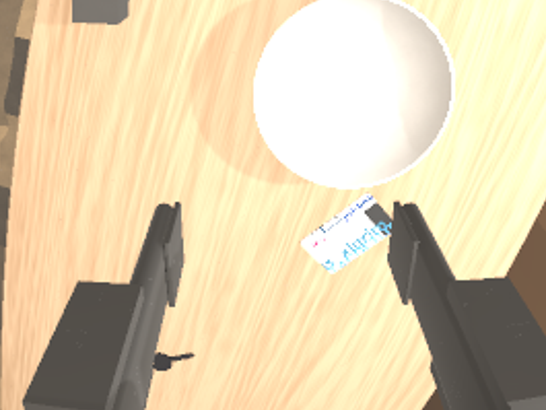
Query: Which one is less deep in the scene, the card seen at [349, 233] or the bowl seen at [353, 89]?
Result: bowl
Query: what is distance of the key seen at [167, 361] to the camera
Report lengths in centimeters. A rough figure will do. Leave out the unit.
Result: 64
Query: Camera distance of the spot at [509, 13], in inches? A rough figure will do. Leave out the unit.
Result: 18
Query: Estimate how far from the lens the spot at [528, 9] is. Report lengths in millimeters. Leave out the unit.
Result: 459
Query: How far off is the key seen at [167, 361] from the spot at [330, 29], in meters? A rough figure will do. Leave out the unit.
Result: 0.42
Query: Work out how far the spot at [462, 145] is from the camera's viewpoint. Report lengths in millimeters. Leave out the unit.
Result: 522
